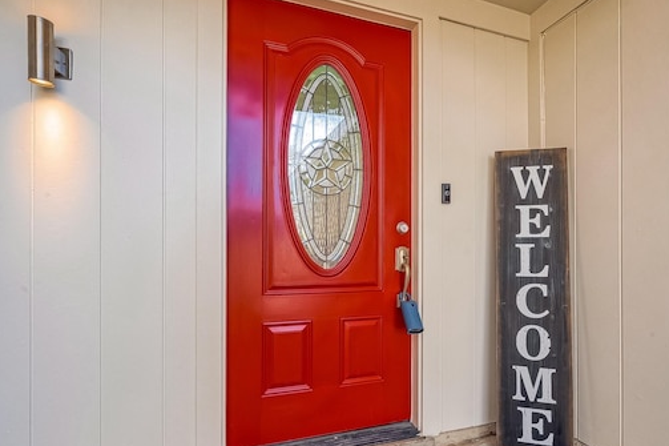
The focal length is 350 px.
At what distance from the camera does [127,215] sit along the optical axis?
1337mm

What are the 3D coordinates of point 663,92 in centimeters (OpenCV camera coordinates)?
(123, -49, 126)

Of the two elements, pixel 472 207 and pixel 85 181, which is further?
pixel 472 207

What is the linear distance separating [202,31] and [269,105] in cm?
35

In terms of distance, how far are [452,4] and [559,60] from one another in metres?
0.59

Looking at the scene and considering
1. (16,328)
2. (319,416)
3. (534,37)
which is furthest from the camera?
(534,37)

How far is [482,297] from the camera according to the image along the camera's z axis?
1.73 metres

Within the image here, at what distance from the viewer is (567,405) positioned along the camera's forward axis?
1485 millimetres

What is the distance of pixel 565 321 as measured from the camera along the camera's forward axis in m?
1.53

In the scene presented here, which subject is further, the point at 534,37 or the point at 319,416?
the point at 534,37

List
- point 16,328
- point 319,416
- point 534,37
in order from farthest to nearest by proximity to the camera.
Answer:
point 534,37
point 319,416
point 16,328

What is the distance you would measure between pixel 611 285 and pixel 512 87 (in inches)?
43.0

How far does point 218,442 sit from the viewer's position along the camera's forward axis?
137 cm

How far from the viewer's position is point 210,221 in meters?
1.40

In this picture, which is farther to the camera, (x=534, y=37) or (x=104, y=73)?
(x=534, y=37)

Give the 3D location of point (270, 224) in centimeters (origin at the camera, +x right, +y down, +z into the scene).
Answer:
(-27, 1, 153)

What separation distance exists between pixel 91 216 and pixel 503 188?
1729 mm

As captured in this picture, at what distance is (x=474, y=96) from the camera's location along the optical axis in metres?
1.76

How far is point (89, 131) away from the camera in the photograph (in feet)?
4.32

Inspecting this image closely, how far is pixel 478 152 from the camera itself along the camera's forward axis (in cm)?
176

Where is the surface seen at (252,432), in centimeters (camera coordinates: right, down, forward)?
(-34, 88, 147)

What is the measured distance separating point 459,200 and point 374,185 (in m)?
0.44

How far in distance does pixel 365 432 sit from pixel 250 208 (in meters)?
1.14
